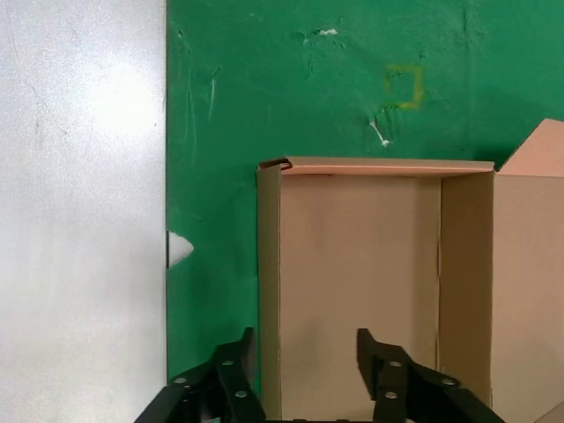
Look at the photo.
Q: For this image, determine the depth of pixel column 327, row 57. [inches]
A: ~10.8 in.
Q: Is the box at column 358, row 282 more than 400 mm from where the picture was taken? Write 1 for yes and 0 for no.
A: 0
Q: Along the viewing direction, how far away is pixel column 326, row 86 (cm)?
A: ~27.5 cm.
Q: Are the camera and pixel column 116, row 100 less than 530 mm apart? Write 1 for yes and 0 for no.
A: 1
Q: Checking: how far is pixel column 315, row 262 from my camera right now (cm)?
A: ~27.6 cm.
